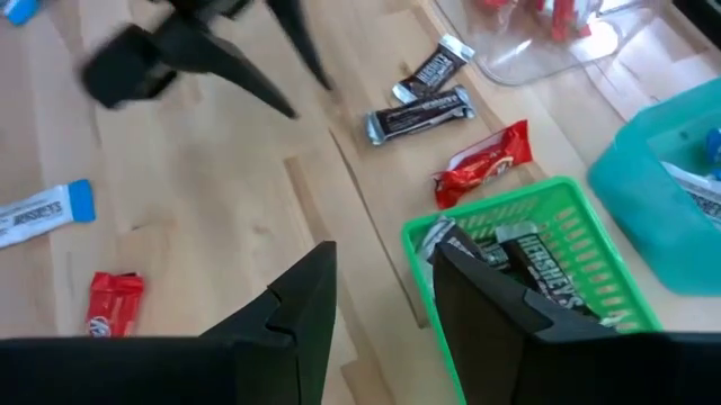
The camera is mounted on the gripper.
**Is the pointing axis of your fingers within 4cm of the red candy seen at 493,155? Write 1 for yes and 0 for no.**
0

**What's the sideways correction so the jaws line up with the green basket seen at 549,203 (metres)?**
right 0.110

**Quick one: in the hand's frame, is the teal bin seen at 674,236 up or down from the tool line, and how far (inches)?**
down 1.8

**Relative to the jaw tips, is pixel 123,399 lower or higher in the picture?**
lower

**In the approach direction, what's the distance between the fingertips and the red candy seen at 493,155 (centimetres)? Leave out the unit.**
16.7

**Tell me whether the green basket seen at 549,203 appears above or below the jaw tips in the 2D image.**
above

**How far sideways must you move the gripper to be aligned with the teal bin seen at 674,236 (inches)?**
right 7.3

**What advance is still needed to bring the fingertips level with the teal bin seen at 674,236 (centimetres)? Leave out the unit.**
11.0

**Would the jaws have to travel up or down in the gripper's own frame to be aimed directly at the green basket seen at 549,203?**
down

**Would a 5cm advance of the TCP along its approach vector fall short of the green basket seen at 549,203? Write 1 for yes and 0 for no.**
1

